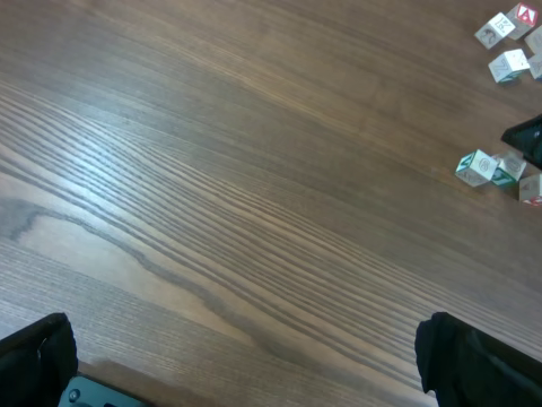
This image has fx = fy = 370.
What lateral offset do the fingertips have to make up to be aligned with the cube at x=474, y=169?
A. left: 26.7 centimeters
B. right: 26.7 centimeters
B
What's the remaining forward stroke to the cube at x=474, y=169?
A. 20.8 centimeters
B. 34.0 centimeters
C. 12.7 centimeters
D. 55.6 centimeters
B
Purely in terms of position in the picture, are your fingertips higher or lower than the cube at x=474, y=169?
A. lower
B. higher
A
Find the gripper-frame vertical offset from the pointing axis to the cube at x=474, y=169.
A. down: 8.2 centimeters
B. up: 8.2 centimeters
A
